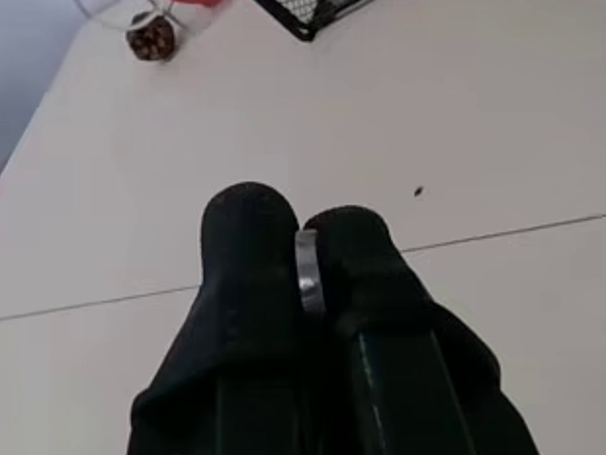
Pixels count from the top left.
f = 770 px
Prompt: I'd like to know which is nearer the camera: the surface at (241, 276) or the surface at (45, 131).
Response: surface at (241, 276)

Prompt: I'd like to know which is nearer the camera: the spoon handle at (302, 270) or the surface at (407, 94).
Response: spoon handle at (302, 270)

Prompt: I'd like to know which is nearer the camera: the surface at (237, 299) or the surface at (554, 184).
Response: surface at (237, 299)

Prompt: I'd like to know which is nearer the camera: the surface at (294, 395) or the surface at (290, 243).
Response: surface at (294, 395)

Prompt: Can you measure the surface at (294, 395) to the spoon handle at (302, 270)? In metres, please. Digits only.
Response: 0.023

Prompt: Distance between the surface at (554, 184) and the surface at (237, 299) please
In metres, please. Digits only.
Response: 0.198

